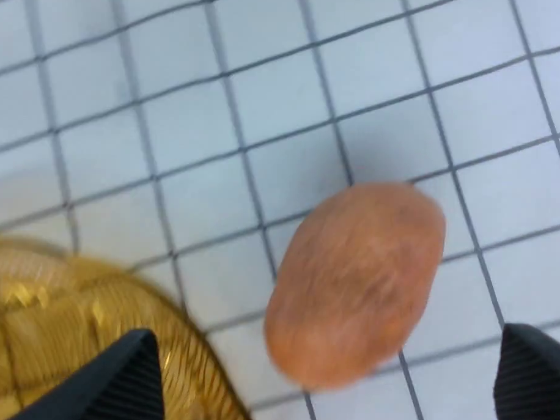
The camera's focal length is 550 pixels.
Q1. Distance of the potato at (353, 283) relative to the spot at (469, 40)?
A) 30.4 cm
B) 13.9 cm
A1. B

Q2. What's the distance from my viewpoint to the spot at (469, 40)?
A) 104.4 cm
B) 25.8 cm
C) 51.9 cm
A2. B

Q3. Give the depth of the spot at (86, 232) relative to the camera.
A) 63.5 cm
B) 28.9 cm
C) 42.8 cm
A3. B

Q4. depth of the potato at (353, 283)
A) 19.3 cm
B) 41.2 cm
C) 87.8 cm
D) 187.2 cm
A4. A

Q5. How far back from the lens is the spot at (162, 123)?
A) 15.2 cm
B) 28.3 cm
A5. B

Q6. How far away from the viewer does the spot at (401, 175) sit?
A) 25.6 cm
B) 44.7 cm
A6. A

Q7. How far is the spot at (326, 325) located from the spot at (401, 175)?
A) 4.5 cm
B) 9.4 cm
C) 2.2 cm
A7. B

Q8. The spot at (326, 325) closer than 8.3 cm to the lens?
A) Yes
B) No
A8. B

